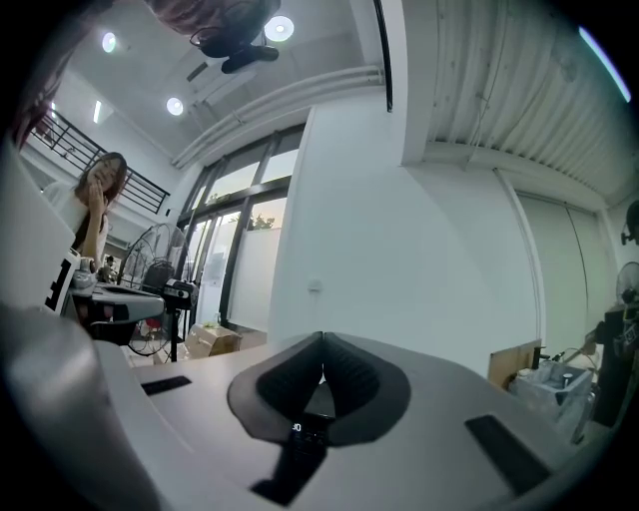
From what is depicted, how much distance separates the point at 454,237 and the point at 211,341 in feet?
7.825

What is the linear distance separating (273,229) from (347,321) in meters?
1.528

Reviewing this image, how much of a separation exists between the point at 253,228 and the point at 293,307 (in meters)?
1.480

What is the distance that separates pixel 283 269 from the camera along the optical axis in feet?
4.387

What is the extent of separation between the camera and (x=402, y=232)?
3.770ft

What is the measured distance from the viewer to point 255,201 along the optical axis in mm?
2272

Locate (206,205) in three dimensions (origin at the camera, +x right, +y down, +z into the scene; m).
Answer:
(-2.383, -1.054, 2.573)

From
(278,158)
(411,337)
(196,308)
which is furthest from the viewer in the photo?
(278,158)

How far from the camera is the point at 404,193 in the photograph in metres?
1.247

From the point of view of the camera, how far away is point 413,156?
47.16 inches

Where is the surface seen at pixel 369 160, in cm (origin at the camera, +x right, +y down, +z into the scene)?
(53.0, -107.0, 147.3)

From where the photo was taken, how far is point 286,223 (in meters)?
1.484

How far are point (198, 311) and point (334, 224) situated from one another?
2.547 meters

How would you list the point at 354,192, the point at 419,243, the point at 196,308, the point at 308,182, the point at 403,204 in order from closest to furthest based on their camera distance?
the point at 419,243
the point at 403,204
the point at 354,192
the point at 308,182
the point at 196,308

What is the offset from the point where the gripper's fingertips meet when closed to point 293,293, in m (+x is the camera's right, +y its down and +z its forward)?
(-0.240, 0.267, 1.141)

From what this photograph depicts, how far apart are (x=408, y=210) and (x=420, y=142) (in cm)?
67.1

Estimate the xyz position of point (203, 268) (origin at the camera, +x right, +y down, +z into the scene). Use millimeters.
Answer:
(-2004, 214, 2158)

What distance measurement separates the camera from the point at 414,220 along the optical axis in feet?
3.776

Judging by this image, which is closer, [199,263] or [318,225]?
[318,225]

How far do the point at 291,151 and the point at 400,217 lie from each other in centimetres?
253.0

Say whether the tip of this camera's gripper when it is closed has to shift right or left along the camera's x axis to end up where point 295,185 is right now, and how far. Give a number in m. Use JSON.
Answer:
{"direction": "left", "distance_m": 0.305}

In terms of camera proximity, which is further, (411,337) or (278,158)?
(278,158)

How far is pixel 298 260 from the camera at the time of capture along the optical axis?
132.7cm

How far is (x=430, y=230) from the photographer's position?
3.573 ft

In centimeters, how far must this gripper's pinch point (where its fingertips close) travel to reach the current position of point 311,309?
112.6

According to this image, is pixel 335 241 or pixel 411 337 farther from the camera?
pixel 335 241

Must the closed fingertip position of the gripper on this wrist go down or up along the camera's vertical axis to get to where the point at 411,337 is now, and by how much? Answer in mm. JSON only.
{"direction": "down", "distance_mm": 527}
